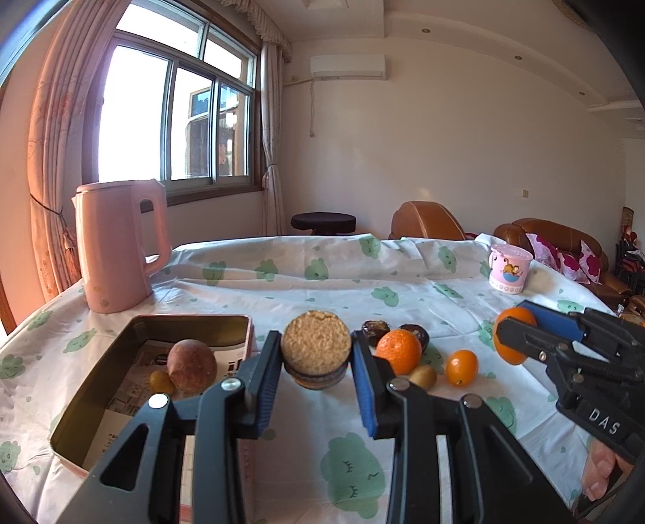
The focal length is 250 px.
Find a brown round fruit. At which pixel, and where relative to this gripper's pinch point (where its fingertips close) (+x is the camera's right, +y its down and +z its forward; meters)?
(192, 365), offset (-0.104, 0.041, 0.049)

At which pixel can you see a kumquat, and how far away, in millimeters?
[462,367], 196 millimeters

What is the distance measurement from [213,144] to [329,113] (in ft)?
4.34

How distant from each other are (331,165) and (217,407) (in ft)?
8.62

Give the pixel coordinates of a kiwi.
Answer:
(423,376)

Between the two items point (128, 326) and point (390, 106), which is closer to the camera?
point (128, 326)

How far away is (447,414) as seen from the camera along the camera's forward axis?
6.4 centimetres

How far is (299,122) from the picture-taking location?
2.28m

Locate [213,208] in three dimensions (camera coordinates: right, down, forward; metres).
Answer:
(-0.745, -0.490, 1.639)

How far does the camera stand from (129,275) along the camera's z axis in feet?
1.08

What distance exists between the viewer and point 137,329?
22.9cm

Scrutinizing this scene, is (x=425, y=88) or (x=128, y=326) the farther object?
(x=425, y=88)

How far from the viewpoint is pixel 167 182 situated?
120.9cm

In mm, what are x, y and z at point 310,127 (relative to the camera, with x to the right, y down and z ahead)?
(-55, -1574, 2286)

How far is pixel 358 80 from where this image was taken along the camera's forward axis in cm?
197.8

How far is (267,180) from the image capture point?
7.385ft

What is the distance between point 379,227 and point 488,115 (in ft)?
6.25

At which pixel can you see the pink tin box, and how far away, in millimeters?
(190,325), 244 millimeters

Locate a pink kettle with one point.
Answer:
(121,250)

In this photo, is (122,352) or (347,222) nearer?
(122,352)

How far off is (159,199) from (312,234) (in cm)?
189.8

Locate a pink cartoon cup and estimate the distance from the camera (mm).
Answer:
(509,268), 381 mm

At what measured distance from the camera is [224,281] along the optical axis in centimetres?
40.9
